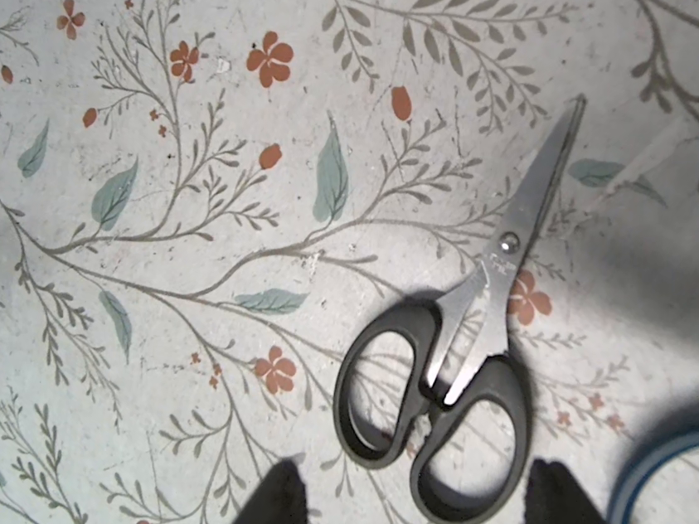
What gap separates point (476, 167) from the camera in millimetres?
151

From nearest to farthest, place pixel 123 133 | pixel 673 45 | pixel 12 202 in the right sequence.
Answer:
pixel 673 45
pixel 123 133
pixel 12 202

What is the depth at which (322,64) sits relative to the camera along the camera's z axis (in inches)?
6.64

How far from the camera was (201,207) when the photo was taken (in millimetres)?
201

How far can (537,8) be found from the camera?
13.5 centimetres

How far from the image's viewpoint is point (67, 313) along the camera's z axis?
9.55 inches

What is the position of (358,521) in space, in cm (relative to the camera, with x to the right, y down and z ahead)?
(0.4, 7.5, 19.2)

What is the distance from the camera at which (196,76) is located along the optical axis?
0.19 m

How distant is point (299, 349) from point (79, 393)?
10.7 centimetres

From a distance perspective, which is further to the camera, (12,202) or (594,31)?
(12,202)

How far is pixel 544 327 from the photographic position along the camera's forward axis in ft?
0.49

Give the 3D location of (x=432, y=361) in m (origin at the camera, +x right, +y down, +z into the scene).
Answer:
(0.025, 0.026, 0.166)

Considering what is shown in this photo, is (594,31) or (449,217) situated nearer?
(594,31)

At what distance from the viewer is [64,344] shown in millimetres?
247

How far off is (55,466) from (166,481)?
6.0 cm

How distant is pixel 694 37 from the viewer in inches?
4.68

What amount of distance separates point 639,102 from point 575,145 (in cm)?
1.9

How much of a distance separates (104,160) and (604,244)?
18.0cm

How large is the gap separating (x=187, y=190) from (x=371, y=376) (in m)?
0.09

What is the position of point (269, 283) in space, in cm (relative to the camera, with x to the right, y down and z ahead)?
(-2.5, 0.5, 19.3)

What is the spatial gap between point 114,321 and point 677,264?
0.20 meters

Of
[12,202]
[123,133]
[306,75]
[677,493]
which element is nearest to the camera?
[677,493]

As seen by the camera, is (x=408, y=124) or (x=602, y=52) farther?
(x=408, y=124)
